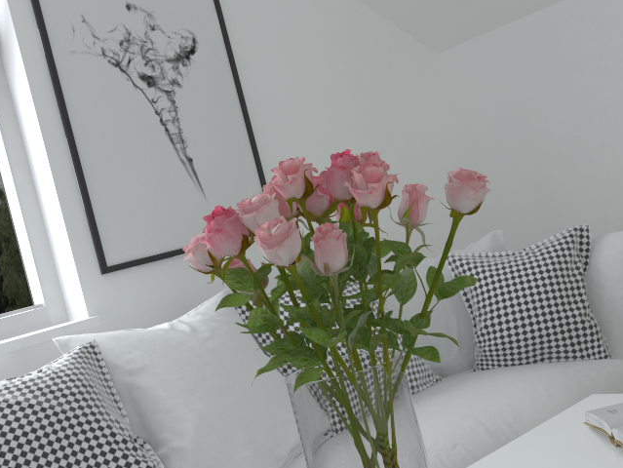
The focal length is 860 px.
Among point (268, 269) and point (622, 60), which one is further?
point (622, 60)

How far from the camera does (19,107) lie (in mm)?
2665

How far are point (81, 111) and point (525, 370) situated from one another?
156cm

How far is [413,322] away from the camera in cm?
113

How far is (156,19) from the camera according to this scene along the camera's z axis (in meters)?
2.92

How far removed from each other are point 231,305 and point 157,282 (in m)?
1.70

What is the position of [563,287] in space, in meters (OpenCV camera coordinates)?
(0.76, 0.16, 2.65)

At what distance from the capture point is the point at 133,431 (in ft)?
7.07

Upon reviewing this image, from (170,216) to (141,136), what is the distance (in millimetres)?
277

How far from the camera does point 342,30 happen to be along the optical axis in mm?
3512

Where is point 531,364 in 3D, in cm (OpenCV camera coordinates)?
(67, 39, 266)

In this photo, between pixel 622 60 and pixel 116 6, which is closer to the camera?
pixel 116 6

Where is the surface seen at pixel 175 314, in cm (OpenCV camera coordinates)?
(-44, 26, 279)

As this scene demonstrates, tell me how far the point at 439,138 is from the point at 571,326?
53.9 inches

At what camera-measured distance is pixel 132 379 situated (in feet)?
7.18

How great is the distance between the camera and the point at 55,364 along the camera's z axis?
2126mm

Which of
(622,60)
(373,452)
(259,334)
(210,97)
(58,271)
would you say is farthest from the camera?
(622,60)

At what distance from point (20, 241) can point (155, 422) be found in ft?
2.92

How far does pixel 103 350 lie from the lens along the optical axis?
2.22 metres

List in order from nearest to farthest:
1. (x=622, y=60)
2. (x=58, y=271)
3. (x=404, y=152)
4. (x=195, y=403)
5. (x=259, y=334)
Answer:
1. (x=195, y=403)
2. (x=259, y=334)
3. (x=58, y=271)
4. (x=622, y=60)
5. (x=404, y=152)

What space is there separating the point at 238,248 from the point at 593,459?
0.78 metres

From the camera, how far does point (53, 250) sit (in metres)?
2.68

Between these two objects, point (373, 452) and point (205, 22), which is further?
point (205, 22)
